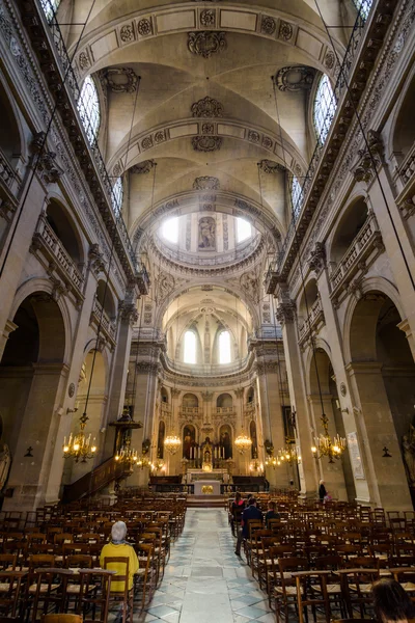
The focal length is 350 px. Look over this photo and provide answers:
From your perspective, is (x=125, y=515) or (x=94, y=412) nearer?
(x=125, y=515)

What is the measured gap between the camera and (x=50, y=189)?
10297 mm

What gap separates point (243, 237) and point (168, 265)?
24.1ft

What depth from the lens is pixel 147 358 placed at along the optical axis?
27.5m

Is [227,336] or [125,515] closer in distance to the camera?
[125,515]

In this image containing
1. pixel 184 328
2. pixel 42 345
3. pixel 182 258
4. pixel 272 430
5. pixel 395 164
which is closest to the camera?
pixel 395 164

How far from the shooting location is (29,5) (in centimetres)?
819

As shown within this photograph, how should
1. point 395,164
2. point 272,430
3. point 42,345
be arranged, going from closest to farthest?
point 395,164 < point 42,345 < point 272,430

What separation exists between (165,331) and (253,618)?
2970cm

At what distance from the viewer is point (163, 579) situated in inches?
244

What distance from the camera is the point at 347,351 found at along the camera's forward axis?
455 inches

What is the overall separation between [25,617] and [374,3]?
535 inches

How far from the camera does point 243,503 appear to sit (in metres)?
10.5

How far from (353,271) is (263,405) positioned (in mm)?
17354

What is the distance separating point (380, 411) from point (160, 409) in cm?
2480

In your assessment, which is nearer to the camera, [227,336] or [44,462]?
[44,462]

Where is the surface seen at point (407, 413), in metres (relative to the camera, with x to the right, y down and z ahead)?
(6.91, 3.54, 12.16)

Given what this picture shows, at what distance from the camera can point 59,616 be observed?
264cm

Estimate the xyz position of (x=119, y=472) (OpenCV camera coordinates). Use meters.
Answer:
(-3.84, 7.07, 15.41)

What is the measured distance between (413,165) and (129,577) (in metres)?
8.95

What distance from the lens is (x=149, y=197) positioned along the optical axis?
2019 cm

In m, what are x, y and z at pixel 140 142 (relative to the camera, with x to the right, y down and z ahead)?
(-3.19, -8.04, 16.75)

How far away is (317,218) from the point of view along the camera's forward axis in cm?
1418
